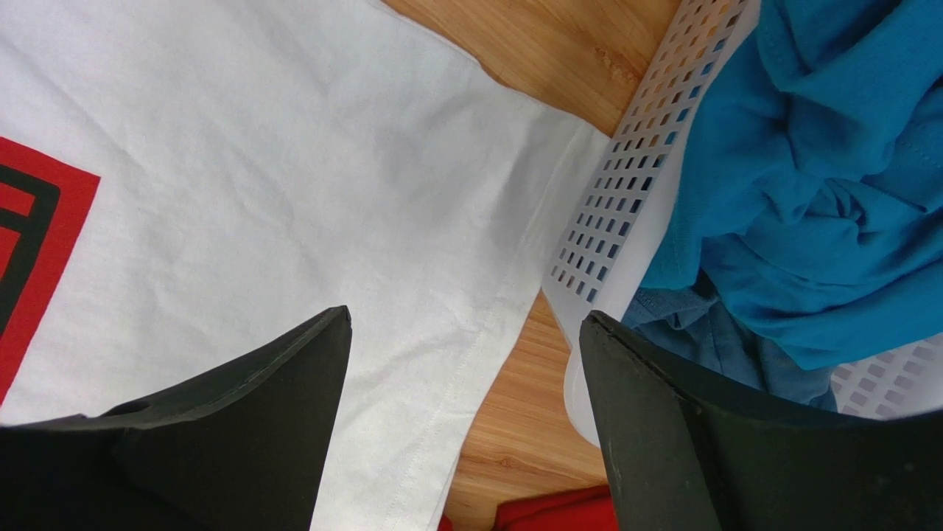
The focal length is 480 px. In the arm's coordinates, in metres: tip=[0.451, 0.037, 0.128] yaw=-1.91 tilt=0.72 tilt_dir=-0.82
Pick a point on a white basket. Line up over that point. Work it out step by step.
White basket: at (885, 386)
Going straight down, the gripper lands at: (387, 249)
Offset right in the picture ≈ 0.289 m
Offset up in the picture ≈ -0.096 m
Picture right, in the arm's axes = (cos(yaw), sin(yaw)) = (cos(-1.91), sin(-1.91)) = (-0.333, -0.943)
Picture up, in the arm's axes = (-sin(yaw), cos(yaw)) = (0.943, -0.333)
Move = offset right × picture right + offset up × picture up = 0.289 × (-0.333, -0.943) + (-0.096) × (0.943, -0.333) = (-0.187, -0.241) m
Goal = tip + move = (0.451, 0.037) + (-0.187, -0.241) = (0.264, -0.204) m
Distance to move = √((-0.187)² + (-0.241)²) = 0.305 m
Lined up before the move (within 0.02 m)? 0.305 ≥ 0.02, so no
